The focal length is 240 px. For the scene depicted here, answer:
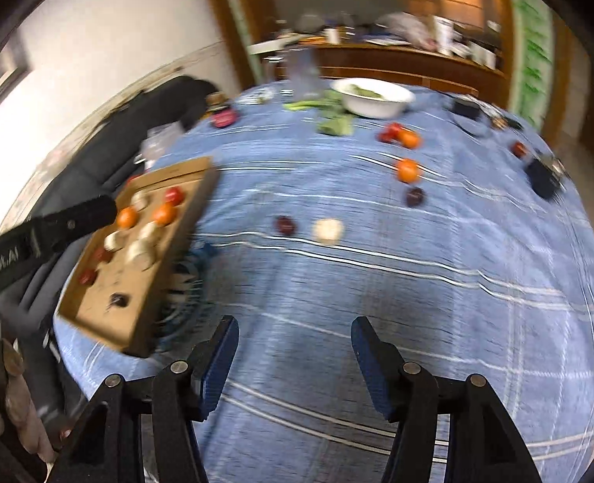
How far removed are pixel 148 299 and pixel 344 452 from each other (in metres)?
0.231

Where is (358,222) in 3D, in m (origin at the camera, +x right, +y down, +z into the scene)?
(0.067, -0.022, 0.256)

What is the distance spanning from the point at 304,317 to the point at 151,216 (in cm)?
30.6

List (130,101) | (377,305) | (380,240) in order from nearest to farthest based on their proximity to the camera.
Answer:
(377,305) → (380,240) → (130,101)

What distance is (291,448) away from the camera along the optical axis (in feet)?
0.433

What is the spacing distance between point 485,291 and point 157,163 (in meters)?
0.632

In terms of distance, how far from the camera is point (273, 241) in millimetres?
261

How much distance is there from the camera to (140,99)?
94.5 cm

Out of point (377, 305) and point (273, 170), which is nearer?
point (377, 305)

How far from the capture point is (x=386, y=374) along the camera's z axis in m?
0.068

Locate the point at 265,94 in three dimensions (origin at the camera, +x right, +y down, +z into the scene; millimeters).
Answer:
(-86, -418, 584)

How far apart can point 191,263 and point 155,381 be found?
22.4 cm

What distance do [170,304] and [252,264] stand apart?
0.107 m

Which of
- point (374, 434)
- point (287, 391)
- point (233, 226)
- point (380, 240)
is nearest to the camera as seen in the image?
point (374, 434)

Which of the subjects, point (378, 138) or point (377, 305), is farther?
point (378, 138)

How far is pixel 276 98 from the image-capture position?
0.565 meters

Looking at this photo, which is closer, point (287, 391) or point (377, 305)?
point (287, 391)

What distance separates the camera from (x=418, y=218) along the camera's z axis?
0.243 metres

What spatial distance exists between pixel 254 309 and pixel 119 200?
36.2cm

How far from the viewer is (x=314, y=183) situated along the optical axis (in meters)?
0.307

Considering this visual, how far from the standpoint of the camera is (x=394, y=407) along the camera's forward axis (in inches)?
2.21

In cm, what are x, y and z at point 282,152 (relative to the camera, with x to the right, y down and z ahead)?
(-2.3, -14.4, 36.9)

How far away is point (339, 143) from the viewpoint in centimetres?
35.4
